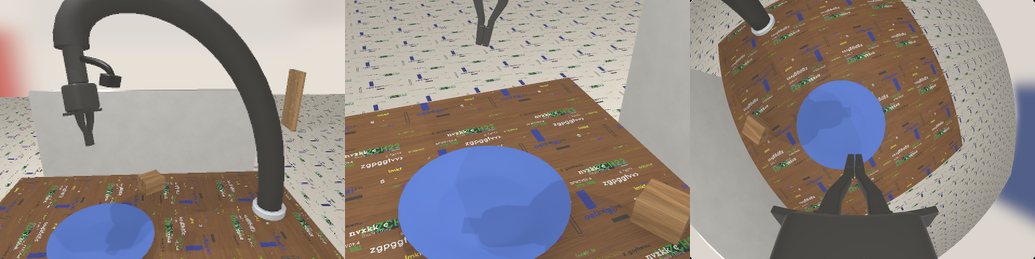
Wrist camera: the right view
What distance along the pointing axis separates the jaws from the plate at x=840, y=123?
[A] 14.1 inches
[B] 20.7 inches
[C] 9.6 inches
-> [C]
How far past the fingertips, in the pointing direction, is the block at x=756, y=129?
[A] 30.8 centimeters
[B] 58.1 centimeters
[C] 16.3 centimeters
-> [C]
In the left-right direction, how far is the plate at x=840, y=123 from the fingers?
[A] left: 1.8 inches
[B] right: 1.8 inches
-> [A]
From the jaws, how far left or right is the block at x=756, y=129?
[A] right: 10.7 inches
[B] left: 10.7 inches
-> [B]
